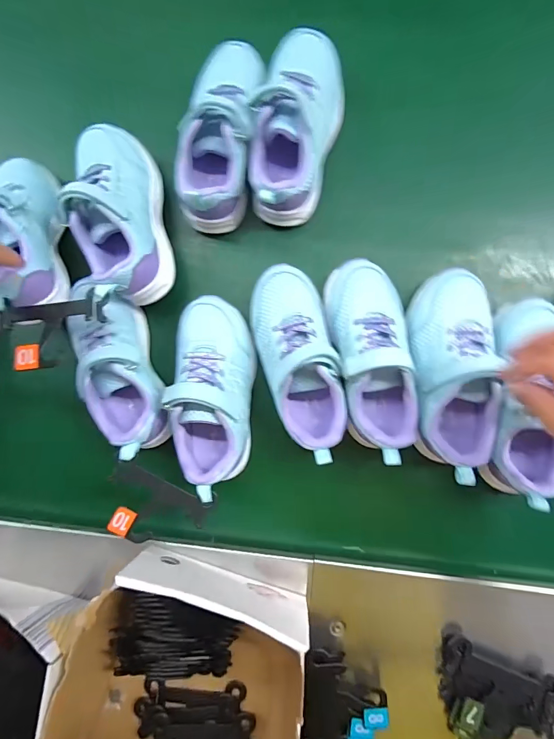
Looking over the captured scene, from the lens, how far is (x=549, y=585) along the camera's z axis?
1.232 feet

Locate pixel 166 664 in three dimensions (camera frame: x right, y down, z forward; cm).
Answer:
(-9.2, 24.6, 32.6)

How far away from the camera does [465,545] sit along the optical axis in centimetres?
42.3

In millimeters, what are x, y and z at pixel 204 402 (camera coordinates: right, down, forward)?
(-66, 30, 360)

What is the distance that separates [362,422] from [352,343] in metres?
0.074

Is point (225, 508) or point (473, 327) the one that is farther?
point (225, 508)

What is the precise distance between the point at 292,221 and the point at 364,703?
18.98 inches

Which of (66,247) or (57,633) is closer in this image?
(57,633)

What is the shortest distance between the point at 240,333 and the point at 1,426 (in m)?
0.333

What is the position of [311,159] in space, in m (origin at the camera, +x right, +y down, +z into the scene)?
(0.034, -0.203, 0.379)

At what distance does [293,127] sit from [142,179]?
15.9 centimetres

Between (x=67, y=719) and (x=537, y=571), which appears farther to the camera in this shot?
(x=537, y=571)

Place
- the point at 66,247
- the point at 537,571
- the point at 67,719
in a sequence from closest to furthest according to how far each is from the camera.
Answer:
the point at 67,719 < the point at 537,571 < the point at 66,247

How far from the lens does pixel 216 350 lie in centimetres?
38.7

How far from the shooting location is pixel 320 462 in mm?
350

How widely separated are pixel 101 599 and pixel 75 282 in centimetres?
30.8

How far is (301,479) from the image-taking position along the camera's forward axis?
0.494 meters

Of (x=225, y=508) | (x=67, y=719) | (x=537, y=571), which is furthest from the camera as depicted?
(x=225, y=508)

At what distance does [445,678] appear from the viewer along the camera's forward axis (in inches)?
14.90

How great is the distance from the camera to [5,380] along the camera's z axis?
1.563 feet

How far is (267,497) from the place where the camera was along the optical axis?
0.494m

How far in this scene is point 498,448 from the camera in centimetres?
35.9

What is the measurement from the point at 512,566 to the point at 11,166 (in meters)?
0.662
